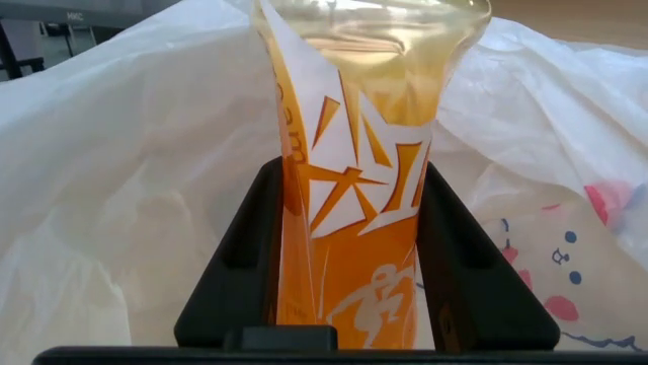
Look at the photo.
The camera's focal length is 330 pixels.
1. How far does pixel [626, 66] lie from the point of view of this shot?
Close to 15.8 centimeters.
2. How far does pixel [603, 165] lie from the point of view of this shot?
Close to 17.0 centimeters.
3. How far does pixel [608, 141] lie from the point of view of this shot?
Close to 16.6 centimeters.
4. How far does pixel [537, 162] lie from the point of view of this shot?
Close to 18.4 centimeters.
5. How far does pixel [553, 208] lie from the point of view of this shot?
Close to 20.0 centimeters.
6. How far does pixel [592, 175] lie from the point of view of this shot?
Close to 17.5 centimeters.
